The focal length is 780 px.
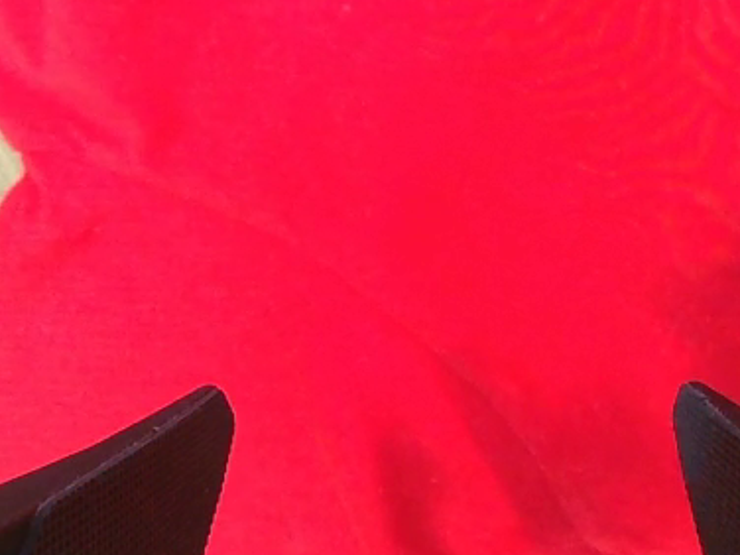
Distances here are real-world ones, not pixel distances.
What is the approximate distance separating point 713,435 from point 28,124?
0.201 m

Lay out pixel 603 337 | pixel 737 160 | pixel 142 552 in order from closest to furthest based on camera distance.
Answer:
pixel 142 552
pixel 737 160
pixel 603 337

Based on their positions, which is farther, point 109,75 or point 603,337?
point 109,75

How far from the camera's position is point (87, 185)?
23.0 centimetres

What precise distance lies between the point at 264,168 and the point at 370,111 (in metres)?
0.034

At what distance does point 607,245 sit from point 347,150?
0.221ft

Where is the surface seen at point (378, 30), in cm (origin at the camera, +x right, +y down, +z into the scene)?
(0.2, -5.7, 18.2)

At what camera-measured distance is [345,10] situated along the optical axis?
7.25 inches

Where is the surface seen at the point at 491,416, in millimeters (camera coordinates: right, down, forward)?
(31, 35, 193)

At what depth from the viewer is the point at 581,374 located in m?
0.180

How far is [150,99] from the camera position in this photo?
0.695 feet

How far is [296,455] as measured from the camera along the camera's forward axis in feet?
0.734

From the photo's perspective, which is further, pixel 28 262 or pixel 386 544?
pixel 28 262

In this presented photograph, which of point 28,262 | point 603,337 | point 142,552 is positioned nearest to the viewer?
point 142,552

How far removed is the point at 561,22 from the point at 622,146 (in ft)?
0.097

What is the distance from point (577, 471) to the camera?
18.6 centimetres

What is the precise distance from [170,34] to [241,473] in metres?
0.123

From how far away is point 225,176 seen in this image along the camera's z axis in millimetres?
210

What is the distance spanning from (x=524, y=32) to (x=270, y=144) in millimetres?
71

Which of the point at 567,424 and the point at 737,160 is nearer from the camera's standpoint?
the point at 737,160

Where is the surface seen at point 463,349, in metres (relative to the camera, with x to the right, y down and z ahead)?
(0.024, 0.018, 0.192)

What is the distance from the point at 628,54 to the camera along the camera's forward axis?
6.26 inches

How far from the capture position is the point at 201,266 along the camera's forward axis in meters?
0.221
